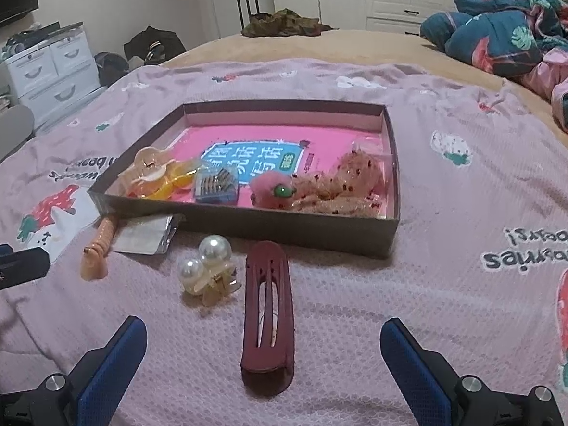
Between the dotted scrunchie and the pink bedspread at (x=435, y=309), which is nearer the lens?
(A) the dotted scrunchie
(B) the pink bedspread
B
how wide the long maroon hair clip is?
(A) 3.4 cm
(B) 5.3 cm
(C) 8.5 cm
A
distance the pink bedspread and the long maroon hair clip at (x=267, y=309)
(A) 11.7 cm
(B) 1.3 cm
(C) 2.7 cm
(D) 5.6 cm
A
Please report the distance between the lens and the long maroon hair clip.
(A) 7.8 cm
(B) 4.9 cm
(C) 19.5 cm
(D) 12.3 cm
C
